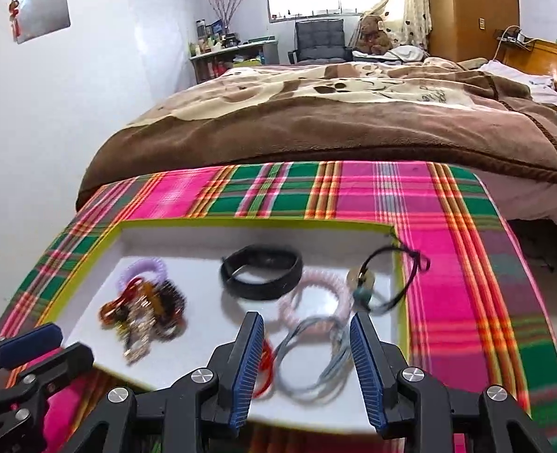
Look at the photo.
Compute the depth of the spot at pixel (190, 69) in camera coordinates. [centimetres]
233.8

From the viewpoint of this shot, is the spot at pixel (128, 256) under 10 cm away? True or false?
False.

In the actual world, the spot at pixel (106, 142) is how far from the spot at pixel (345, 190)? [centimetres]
89.2

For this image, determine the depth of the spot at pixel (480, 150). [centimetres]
53.4

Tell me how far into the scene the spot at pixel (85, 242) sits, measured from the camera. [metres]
0.332

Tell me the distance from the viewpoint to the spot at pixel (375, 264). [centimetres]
21.6

